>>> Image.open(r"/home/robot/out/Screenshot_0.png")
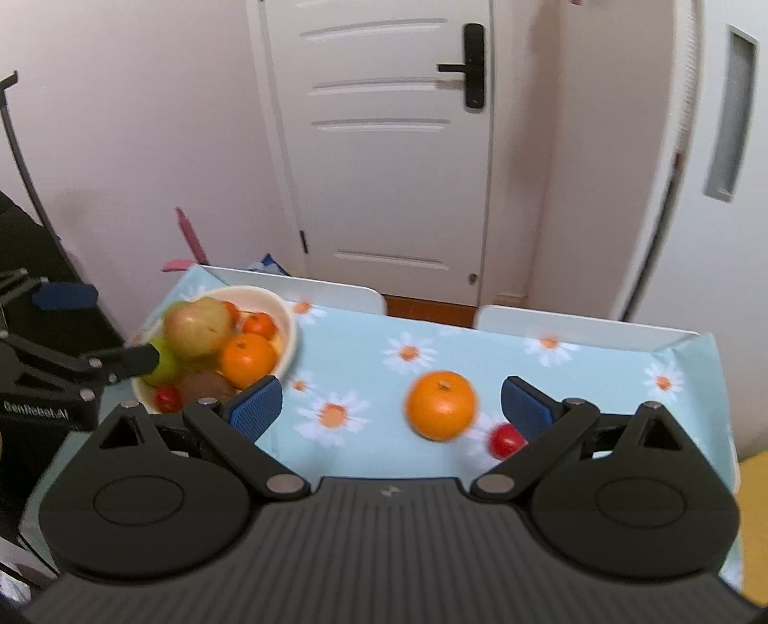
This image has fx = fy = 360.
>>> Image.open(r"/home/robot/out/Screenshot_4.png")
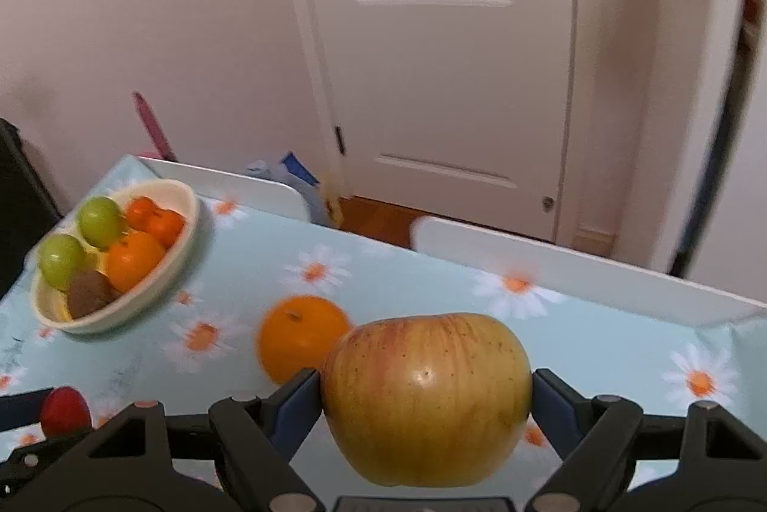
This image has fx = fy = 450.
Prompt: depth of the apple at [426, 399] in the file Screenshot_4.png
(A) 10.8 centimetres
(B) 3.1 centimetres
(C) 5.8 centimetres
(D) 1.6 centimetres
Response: A

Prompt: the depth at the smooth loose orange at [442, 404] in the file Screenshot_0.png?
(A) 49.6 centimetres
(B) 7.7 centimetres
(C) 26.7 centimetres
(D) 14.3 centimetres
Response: C

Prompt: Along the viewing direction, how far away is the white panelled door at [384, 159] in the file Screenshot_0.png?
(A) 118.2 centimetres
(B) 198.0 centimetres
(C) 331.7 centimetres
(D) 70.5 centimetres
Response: A

